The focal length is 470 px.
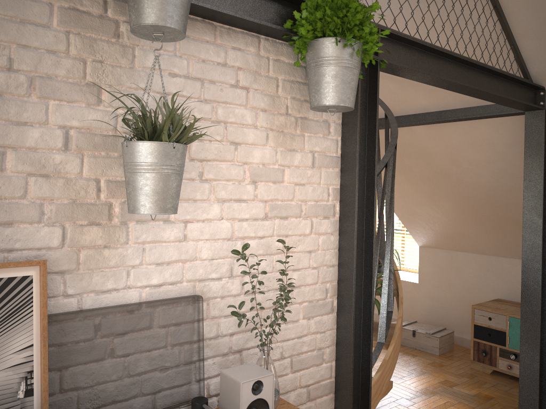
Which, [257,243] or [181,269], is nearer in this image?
[181,269]

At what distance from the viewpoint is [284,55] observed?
1911 mm

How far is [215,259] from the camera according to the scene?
1.72 m

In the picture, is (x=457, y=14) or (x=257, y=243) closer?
(x=257, y=243)

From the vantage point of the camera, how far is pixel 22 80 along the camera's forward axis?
1.32 meters

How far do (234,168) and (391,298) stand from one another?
5.35ft

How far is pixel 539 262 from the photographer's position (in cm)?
324

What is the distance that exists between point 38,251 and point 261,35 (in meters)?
1.10

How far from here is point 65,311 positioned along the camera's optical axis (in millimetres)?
1393

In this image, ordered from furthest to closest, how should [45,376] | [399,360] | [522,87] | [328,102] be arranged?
[399,360]
[522,87]
[328,102]
[45,376]

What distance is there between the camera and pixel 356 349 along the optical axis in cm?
214

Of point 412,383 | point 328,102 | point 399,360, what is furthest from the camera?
point 399,360

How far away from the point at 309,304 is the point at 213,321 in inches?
18.7

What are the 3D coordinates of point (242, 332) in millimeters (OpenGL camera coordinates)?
(-115, -564, -1796)

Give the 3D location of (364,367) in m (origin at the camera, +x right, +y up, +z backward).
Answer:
(0.41, -0.83, -2.14)

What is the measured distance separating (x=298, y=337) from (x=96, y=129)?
1.16 meters

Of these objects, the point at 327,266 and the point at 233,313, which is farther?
the point at 327,266

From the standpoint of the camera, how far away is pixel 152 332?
1.55 meters

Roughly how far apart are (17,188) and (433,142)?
3700 mm

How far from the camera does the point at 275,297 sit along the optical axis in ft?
6.20

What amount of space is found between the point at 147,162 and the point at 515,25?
8.92 ft

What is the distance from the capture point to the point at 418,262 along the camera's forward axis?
6.59 metres

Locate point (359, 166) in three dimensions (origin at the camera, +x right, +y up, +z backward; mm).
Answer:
(390, 82, -2137)
